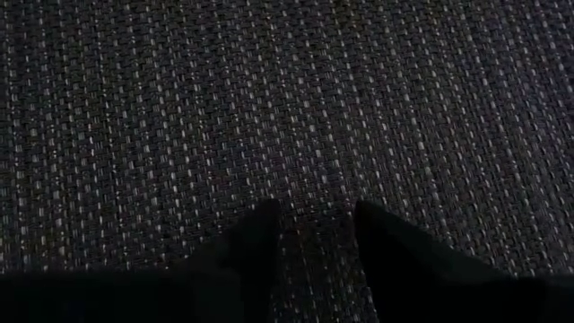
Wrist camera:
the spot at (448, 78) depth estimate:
12.4cm.
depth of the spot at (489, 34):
12.9cm.
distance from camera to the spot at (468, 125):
12.0cm.
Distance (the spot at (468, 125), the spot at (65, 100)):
16.6cm.
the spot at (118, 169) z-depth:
11.3cm.
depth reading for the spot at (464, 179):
11.5cm.
